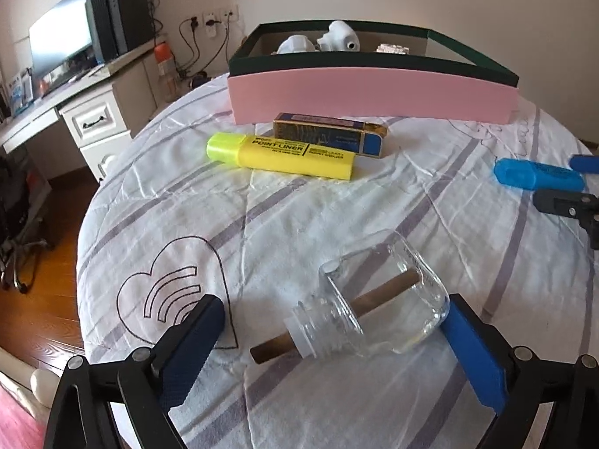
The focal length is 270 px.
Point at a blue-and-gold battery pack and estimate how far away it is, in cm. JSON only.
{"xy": [356, 137], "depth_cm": 17.3}
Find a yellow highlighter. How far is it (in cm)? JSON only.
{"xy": [259, 153], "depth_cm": 16.1}
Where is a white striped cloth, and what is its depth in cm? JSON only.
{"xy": [383, 427], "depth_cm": 7.3}
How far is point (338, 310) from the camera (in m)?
0.100
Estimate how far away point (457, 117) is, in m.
0.227
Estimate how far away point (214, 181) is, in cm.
15.8
